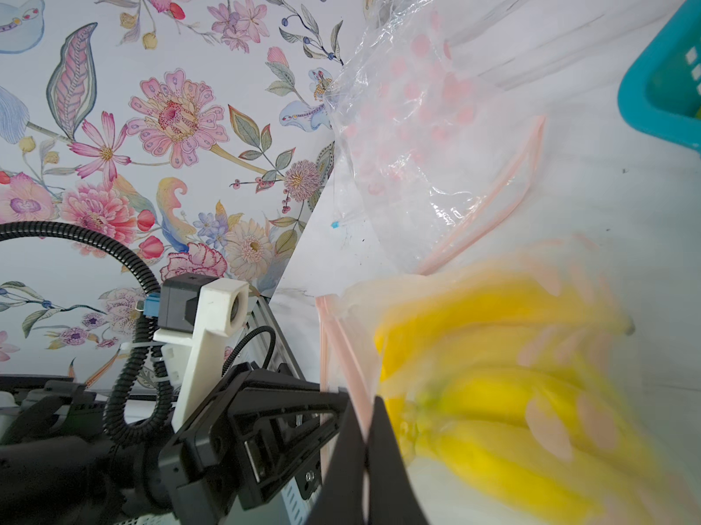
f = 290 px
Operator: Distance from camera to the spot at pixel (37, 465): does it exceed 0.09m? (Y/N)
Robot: Y
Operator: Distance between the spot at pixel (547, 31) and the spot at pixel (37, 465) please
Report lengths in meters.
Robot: I get 0.568m.
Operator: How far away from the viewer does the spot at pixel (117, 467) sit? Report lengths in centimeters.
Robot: Somewhere near 19.9cm.
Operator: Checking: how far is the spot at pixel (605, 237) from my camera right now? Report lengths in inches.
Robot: Roughly 9.6in from the viewpoint.
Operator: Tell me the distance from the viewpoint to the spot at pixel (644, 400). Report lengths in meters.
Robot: Estimated at 0.204m.
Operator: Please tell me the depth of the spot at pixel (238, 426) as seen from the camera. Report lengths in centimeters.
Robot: The spot at pixel (238, 426) sits about 19.5cm away.
